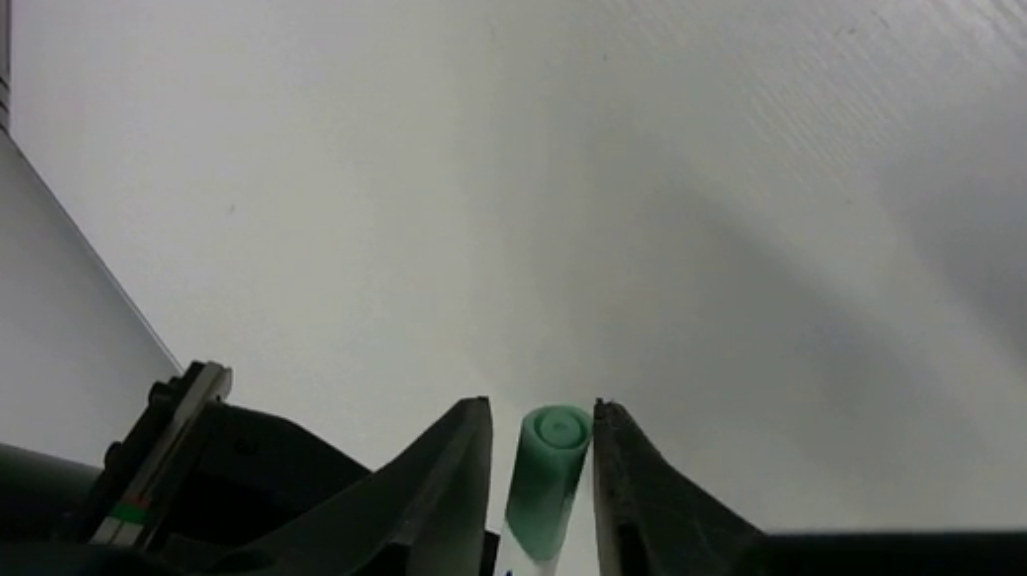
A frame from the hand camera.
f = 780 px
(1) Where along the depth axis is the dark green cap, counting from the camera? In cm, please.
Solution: 13.0
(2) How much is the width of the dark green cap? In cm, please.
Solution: 1.1
